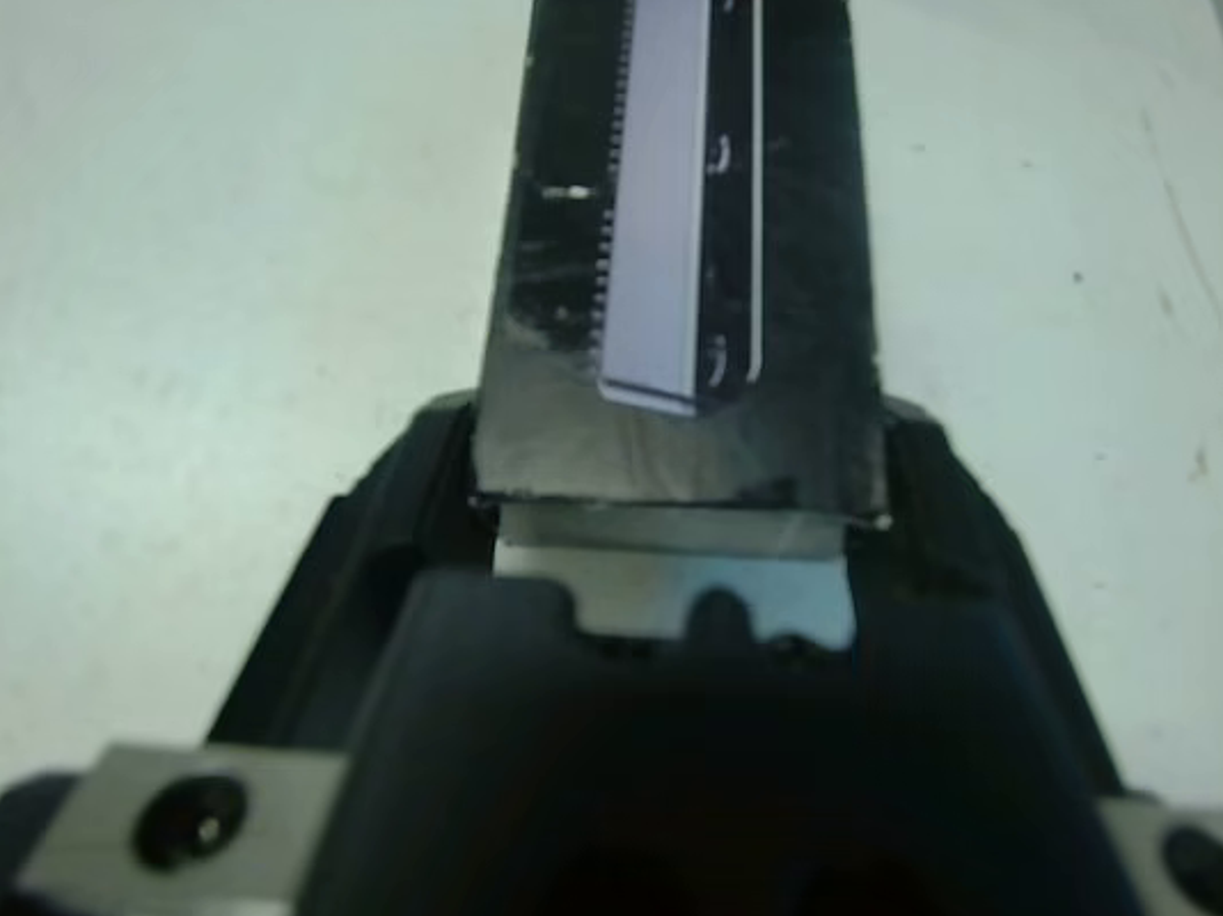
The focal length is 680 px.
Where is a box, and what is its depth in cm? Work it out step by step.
Pixel: (676, 397)
Edges: (506, 228), (866, 247)
Apparent size = √((866 − 506)² + (247 − 228)²) = 361 px
True size ≈ 5.2 cm
Distance = focal length × true size / apparent size = 680 × 5.2 / 361 = 9.8 cm
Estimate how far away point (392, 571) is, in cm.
7.4
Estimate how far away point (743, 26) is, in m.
0.112
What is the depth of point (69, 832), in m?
0.047
